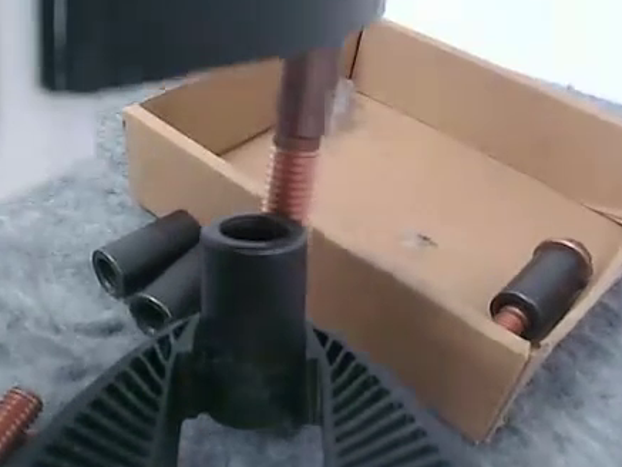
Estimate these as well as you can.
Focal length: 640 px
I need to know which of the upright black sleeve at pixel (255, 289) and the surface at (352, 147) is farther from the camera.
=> The surface at (352, 147).
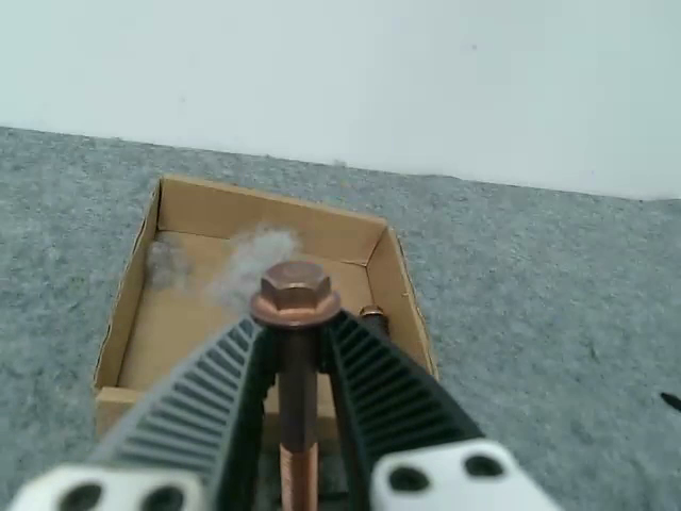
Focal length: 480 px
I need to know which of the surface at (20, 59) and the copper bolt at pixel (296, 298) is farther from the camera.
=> The surface at (20, 59).
